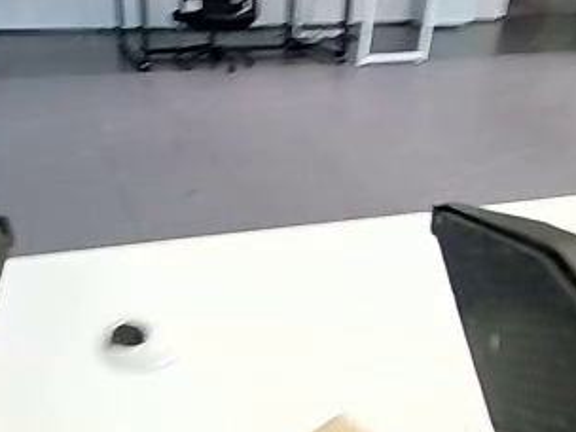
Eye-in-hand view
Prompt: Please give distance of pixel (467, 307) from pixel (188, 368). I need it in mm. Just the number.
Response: 302

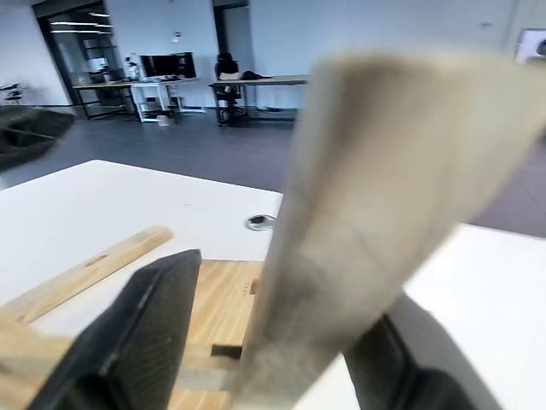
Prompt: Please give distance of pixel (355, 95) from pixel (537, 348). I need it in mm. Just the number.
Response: 335

